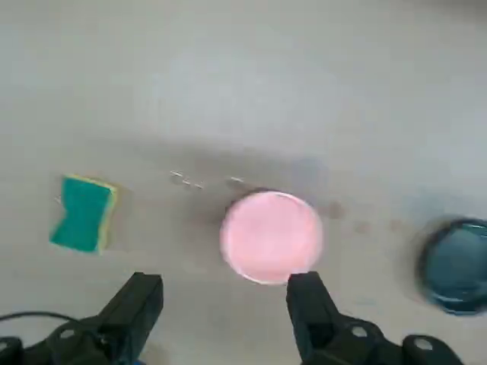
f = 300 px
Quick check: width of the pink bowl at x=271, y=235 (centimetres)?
Around 15.3 centimetres
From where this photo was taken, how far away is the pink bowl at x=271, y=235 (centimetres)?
Around 44.4 centimetres
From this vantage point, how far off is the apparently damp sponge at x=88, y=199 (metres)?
Around 0.430 metres
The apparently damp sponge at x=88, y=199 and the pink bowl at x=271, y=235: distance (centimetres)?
Around 27.5 centimetres
